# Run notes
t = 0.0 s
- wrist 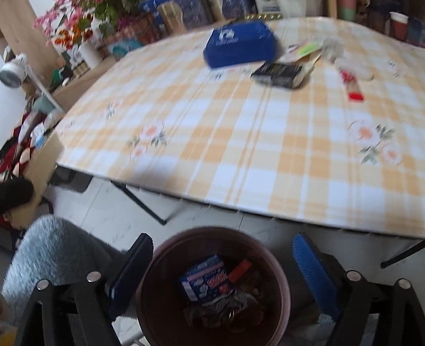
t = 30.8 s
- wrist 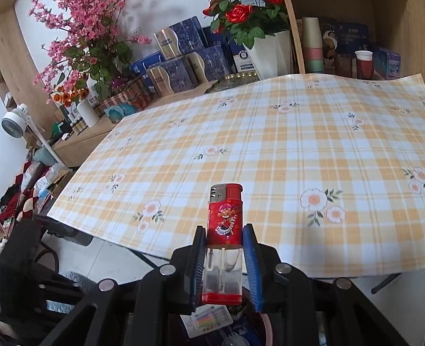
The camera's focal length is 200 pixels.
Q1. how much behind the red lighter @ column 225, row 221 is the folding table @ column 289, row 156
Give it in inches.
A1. 7.8 inches.

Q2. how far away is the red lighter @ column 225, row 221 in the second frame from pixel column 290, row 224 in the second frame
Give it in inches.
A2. 5.9 inches

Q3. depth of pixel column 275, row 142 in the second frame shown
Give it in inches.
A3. Roughly 14.3 inches from the viewpoint.

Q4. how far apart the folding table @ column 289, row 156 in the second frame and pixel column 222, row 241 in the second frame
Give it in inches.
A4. Approximately 9.9 inches.

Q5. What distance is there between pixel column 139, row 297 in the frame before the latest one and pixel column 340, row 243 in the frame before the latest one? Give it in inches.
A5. Around 22.9 inches, point to point.

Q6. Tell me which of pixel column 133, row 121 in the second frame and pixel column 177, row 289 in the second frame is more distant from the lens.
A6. Pixel column 133, row 121 in the second frame lies farther out.

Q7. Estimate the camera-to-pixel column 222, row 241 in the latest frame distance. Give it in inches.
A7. Around 4.7 inches.

